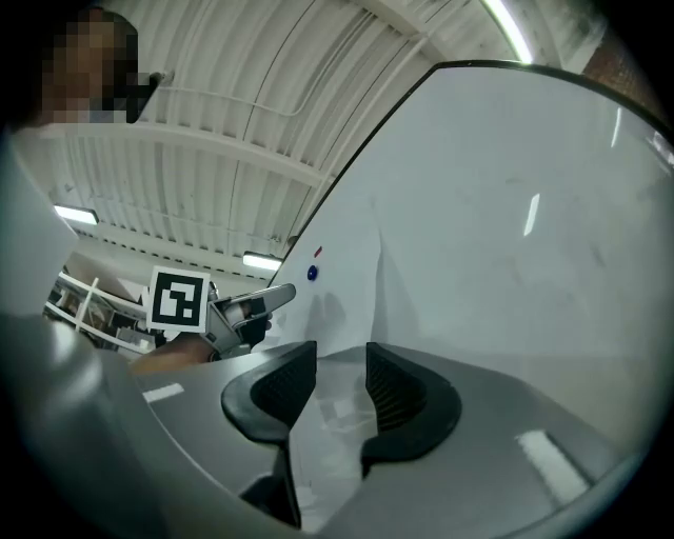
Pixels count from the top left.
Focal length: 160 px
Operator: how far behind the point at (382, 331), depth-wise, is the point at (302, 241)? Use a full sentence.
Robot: The distance from the camera to the point at (302, 241) minus the distance to the point at (382, 331) comes out to 28.7 centimeters.
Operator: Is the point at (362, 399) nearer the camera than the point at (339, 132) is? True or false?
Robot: True.
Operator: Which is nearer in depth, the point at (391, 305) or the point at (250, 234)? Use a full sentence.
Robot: Looking at the point at (391, 305) and the point at (250, 234), what sits nearer the lens is the point at (391, 305).
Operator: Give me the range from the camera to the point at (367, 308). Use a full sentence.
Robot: The distance from the camera to the point at (367, 308) is 15.4 centimeters.
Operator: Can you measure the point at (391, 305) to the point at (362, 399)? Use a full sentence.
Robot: The estimated distance from the point at (362, 399) to the point at (391, 305) is 9.1 centimeters.
